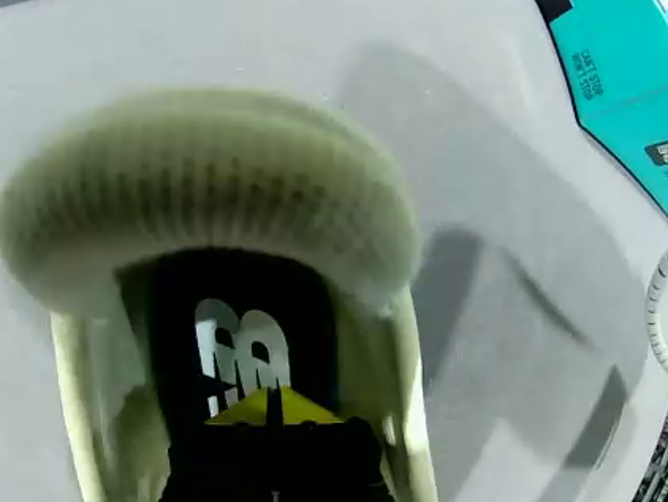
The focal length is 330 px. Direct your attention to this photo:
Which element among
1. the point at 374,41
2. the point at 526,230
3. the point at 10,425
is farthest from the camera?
the point at 526,230

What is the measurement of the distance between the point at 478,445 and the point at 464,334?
0.079 metres

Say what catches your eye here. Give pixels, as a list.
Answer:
- padded heel collar (211, 206)

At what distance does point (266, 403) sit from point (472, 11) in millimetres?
287

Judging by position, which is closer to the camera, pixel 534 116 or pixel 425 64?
pixel 425 64

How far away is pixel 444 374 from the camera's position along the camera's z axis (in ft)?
0.535

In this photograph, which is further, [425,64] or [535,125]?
[535,125]

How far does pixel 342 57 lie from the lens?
0.157 m

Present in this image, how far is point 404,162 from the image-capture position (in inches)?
6.38

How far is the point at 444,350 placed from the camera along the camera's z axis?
164 millimetres

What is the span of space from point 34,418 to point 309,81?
216mm

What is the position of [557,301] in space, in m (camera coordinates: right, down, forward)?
(0.161, 0.032, 0.198)

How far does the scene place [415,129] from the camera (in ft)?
0.545

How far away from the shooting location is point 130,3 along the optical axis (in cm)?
12.3

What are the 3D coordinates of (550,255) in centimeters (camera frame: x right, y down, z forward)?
(15.0, 0.1, 19.7)

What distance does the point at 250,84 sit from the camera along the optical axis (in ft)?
0.460

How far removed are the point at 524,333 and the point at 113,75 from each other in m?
0.271

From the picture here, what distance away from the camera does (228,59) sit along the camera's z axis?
0.138m
